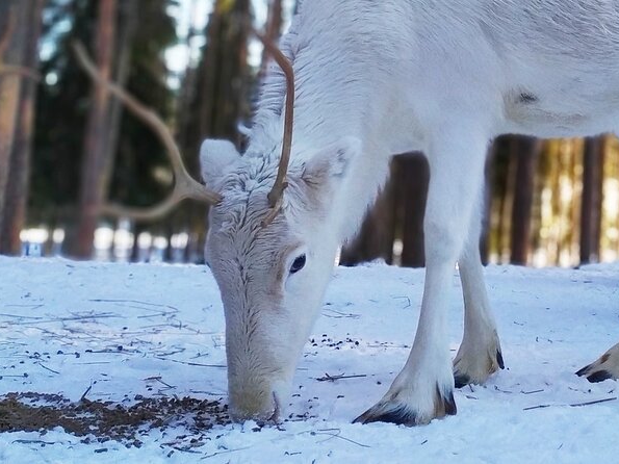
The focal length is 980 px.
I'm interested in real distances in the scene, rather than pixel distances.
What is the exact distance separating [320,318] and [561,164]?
30.0 metres

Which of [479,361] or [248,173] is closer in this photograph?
[248,173]

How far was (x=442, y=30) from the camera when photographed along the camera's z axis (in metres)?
5.10

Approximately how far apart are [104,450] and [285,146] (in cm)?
150

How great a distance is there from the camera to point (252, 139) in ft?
16.0

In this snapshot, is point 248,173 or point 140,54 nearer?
point 248,173

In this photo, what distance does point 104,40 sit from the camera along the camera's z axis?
59.3 ft

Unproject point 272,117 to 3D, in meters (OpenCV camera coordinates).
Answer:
(-0.19, -0.58, 4.95)

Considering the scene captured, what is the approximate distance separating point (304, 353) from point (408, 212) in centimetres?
1234

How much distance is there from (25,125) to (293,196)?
12417mm

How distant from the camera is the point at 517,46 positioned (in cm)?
535

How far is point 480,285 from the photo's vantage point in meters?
6.06

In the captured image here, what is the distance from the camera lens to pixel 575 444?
410 centimetres

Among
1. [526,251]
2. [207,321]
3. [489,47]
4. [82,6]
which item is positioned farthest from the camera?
[82,6]

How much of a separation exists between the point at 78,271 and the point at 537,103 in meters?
4.56

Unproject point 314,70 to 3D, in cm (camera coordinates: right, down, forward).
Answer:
(3, -84, 512)

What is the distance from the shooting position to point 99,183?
6.52 feet

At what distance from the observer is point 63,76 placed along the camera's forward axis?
1064 inches

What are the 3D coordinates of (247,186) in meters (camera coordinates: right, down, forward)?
(-0.29, -0.21, 4.52)

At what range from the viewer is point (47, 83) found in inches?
1050

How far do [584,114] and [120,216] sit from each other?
13.9 ft

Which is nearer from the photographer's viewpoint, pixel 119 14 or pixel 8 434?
pixel 8 434

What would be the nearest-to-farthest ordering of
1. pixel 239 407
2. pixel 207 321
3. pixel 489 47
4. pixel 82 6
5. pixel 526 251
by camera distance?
1. pixel 239 407
2. pixel 489 47
3. pixel 207 321
4. pixel 526 251
5. pixel 82 6
